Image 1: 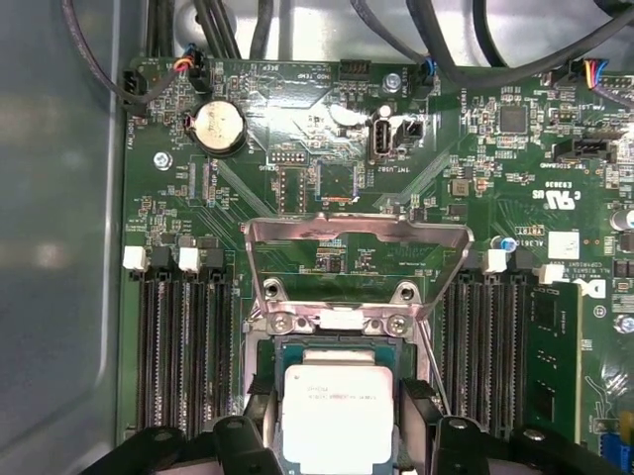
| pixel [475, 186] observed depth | 166mm |
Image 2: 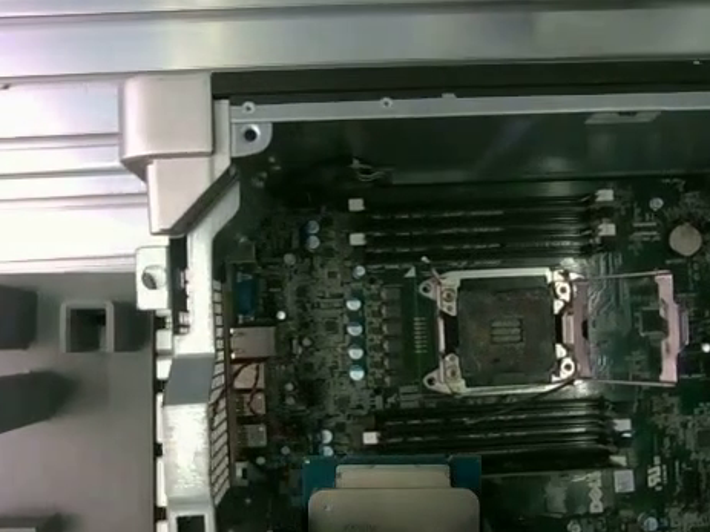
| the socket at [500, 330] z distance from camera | 365mm |
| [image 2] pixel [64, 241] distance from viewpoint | 386mm |
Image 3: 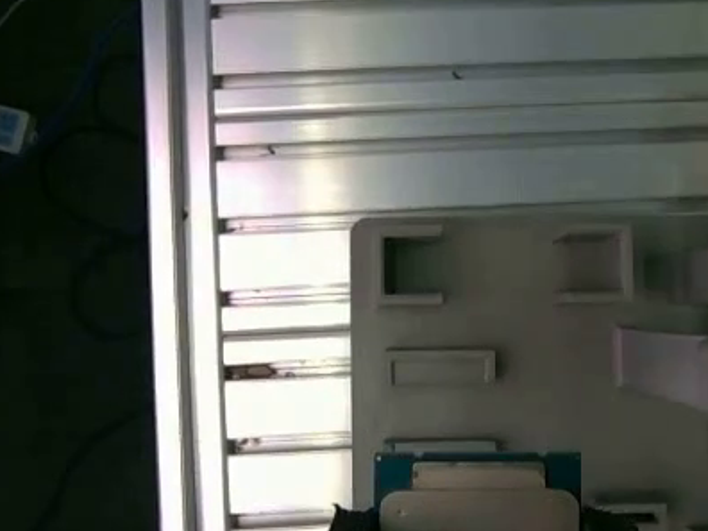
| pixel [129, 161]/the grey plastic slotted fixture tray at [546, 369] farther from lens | Pixel [129, 161] |
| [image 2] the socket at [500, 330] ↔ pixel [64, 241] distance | 279mm |
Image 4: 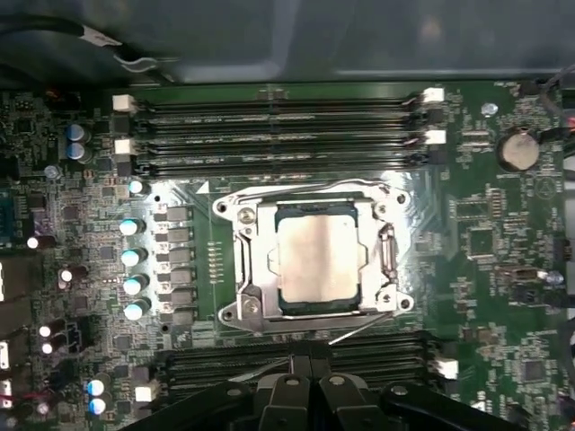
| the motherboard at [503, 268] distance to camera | 197mm |
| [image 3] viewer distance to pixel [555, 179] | 381mm |
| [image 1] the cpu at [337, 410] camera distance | 150mm |
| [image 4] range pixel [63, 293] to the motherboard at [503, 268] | 236mm |
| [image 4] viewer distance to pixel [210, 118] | 182mm |
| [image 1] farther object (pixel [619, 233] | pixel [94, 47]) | Pixel [619, 233] |
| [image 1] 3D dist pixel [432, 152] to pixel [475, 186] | 23mm |
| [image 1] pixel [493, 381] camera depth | 162mm |
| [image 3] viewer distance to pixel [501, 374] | 372mm |
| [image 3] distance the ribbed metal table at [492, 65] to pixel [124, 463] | 1049mm |
